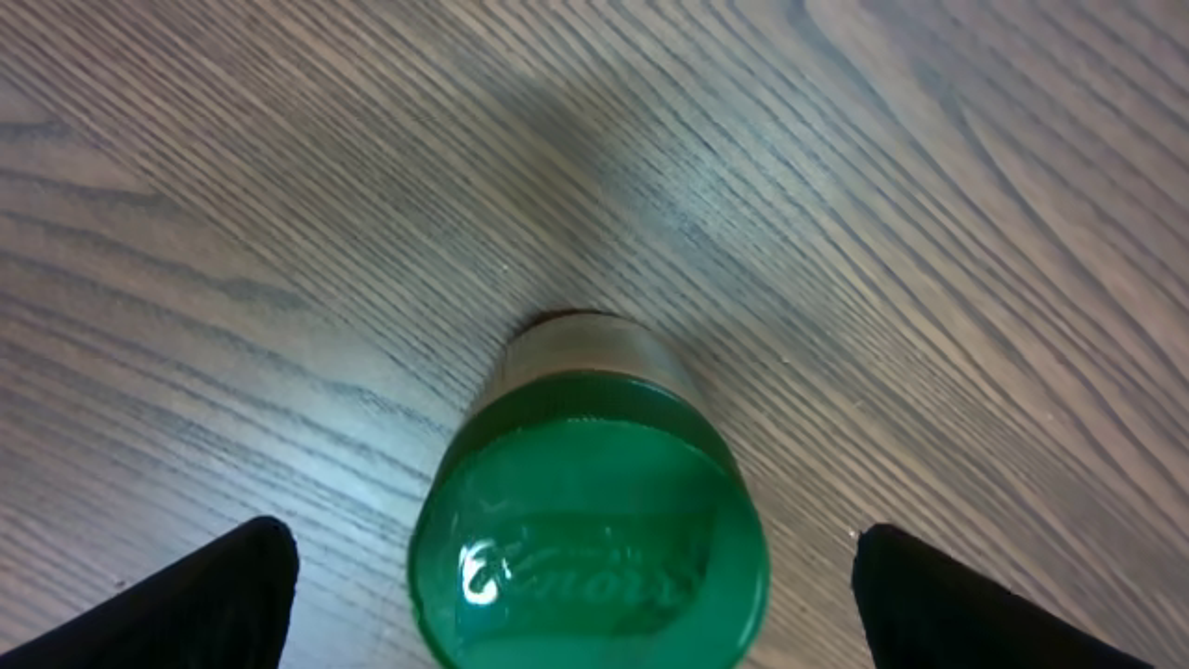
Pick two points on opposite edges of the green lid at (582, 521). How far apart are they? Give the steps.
Actual size ≈ 6.0 cm
Opposite edges: (418, 521), (758, 521)
Apparent size = 758 - 418 = 340 px
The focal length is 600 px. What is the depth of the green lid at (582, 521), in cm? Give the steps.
Depth = focal length · actual size / apparent size = 600 · 6.0 / 340 = 10.6 cm
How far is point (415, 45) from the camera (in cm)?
16.5
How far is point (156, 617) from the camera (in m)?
0.065
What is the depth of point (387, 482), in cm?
19.6
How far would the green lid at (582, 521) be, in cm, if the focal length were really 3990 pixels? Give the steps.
Depth = focal length · actual size / apparent size = 3990 · 6.0 / 340 = 70.4 cm
